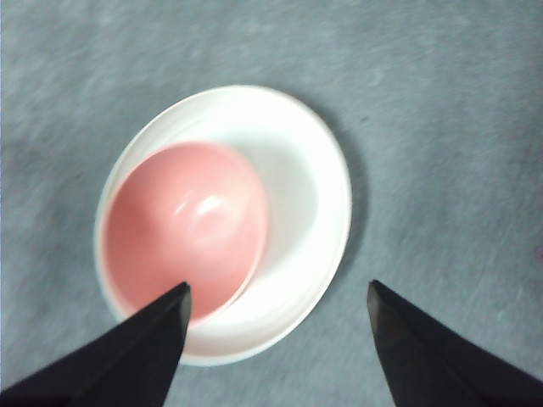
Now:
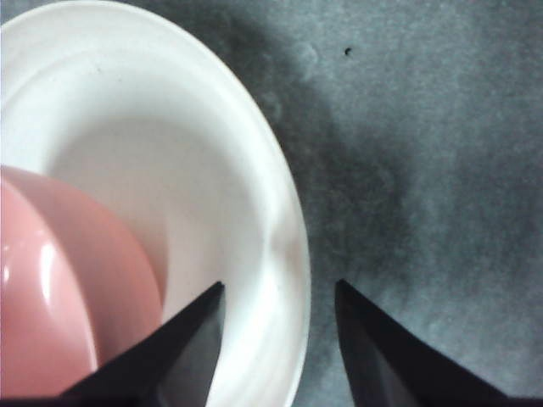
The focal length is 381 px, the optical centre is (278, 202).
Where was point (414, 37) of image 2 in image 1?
[394, 115]
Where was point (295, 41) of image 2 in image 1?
[339, 113]
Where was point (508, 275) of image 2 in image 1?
[436, 215]
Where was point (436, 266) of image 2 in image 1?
[404, 213]
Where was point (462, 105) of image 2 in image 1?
[415, 144]
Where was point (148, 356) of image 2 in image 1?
on the gripper
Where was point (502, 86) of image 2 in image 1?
[431, 137]
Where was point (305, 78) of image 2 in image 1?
[343, 129]
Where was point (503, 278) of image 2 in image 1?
[434, 217]
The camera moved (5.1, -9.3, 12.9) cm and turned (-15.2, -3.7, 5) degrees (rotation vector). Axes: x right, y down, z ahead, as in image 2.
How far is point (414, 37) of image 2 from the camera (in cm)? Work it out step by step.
Same point in image 1: (394, 115)
Lens distortion: small
Without the rotation = (394, 115) rotated by (15.2, 3.7, -5) degrees = (422, -18)
Parallax in y = -18 − 37 = -55 px
Pixels from centre = -18 − 202 = -220 px
Depth = (focal length × move down − pixels from centre × move ahead) / parallax = (381 × (-9.3) − (-220) × 12.9) / (-55) = (-3543.3 − (-2838)) / (-55) = -705.3 / (-55) = 12.8 cm
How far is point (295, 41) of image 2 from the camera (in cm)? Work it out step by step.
Same point in image 1: (339, 113)
Lens distortion: small
Without the rotation = (339, 113) rotated by (15.2, 3.7, -5) degrees = (359, -13)
Parallax in x = 359 − 295 = 64 px
Pixels from centre = 359 − 278 = 81 px
Depth = (focal length × move right − pixels from centre × move ahead) / parallax = (381 × 5.1 − 81 × 12.9) / 64 = (1943.1 − 1044.9) / 64 = 898.2 / 64 = 14.0 cm
